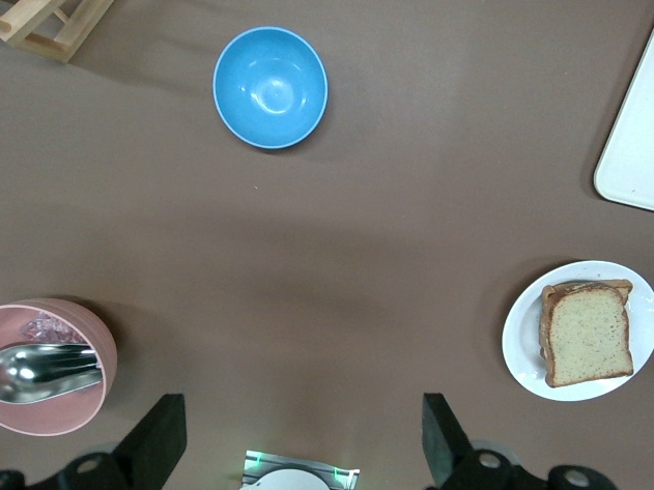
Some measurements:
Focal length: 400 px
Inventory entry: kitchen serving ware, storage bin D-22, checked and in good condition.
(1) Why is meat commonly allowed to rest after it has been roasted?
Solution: Resting helps the meat retain its juices when it is carved.
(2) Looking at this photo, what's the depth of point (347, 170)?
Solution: 548 mm
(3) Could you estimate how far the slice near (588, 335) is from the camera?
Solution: 538 mm
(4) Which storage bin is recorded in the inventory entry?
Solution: D-22
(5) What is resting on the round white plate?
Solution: Sliced bread
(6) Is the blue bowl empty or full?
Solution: Empty
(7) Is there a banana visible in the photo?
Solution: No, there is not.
